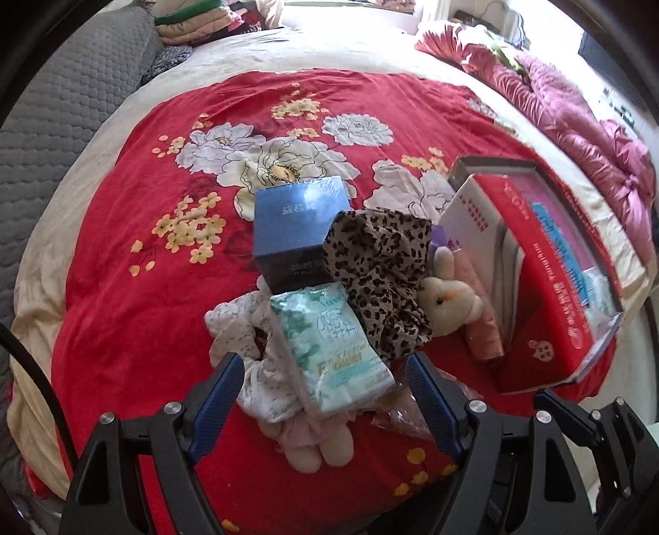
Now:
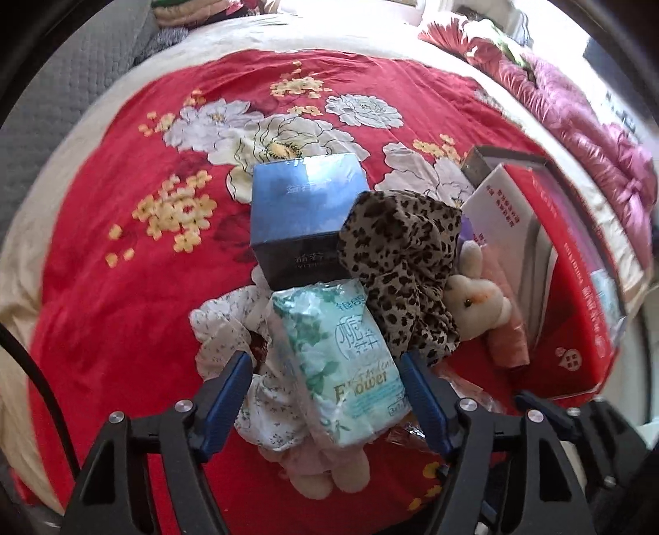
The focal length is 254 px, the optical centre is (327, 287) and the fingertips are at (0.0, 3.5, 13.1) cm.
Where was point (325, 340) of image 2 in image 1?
[309, 328]
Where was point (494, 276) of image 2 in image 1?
[468, 277]
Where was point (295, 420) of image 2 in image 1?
[288, 396]
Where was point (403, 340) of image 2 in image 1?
[377, 331]
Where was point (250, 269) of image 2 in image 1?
[255, 277]
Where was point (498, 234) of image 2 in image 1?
[472, 239]
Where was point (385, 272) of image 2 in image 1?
[361, 276]
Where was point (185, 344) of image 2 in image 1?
[200, 340]
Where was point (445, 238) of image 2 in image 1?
[416, 245]
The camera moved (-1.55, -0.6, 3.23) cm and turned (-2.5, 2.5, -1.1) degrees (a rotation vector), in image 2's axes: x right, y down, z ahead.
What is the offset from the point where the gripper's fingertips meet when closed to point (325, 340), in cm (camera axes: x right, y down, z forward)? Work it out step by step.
Same point in image 1: (309, 328)
Lens distortion: small
With the camera's turn undone = (309, 328) rotated by (2.5, -2.5, 1.1) degrees = (297, 316)
Parallax in x = 297 - 325 = -28 px
Pixels from centre = 297 - 327 = -30 px
Depth = (focal length * move right - pixels from centre * move ahead) / parallax = (254 * (-1.55) - (-30) * 3.23) / (-28) = (-393.7 - (-96.9)) / (-28) = -296.8 / (-28) = 10.6 cm
Right of the camera = (x - centre x) * depth / focal length = (325 - 327) * 10.6 / 254 = -0.1 cm
Down from the camera = (y - centre y) * depth / focal length = (340 - 287) * 10.6 / 254 = 2.2 cm
From the fingertips = (right, down, depth) - fingertips = (-0.1, 2.2, 10.6) - (0.0, 3.5, 13.1) = (-0.1, -1.3, -2.5) cm
If I closed now, would that point be between the fingertips? no
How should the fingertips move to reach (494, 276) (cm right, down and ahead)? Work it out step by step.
Same point in image 1: (468, 277)
Lens distortion: too large to triangulate
Depth ≈ 15.4 cm
Right of the camera ≈ 12.1 cm
Down from the camera ≈ -0.8 cm
From the fingertips = (right, down, depth) - fingertips = (12.1, -0.8, 15.4) - (0.0, 3.5, 13.1) = (12.1, -4.3, 2.3) cm
If I closed now, would that point be between the fingertips? no
